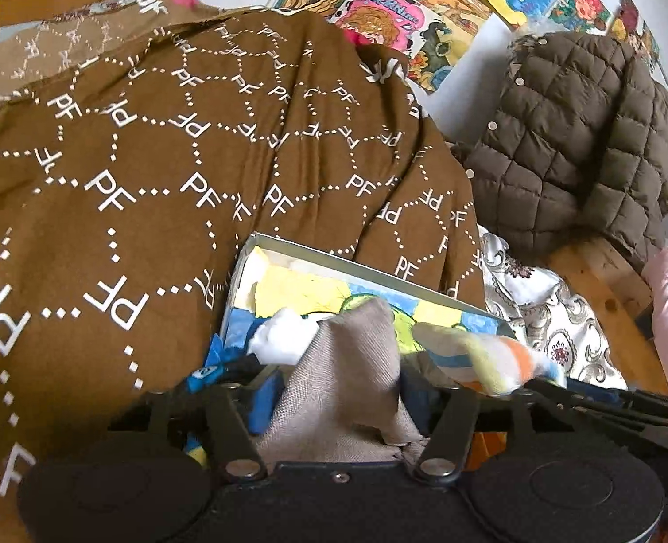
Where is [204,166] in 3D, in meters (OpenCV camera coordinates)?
(-0.105, -0.086, 0.246)

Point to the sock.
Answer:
[483, 359]

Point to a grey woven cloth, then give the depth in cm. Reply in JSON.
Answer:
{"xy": [351, 355], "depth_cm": 13.8}

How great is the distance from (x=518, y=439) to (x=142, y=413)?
10.1 centimetres

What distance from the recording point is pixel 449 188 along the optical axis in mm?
451

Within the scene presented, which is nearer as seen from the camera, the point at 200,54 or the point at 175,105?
the point at 175,105

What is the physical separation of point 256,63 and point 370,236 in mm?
269

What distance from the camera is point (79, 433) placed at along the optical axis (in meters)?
0.106

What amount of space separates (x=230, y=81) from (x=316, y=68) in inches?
6.26

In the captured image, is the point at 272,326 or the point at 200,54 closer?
the point at 272,326

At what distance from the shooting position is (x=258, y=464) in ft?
0.192

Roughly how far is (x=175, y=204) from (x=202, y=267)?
0.050 meters

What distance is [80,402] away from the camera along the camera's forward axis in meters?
0.114

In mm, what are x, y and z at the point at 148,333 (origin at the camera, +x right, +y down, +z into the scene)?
(-104, 33, 163)

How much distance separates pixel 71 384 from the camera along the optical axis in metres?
0.114

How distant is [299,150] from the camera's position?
1.168 ft

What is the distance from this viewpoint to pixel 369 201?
401 mm

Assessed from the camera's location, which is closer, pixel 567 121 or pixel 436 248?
pixel 436 248

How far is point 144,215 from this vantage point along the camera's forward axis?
0.190 metres
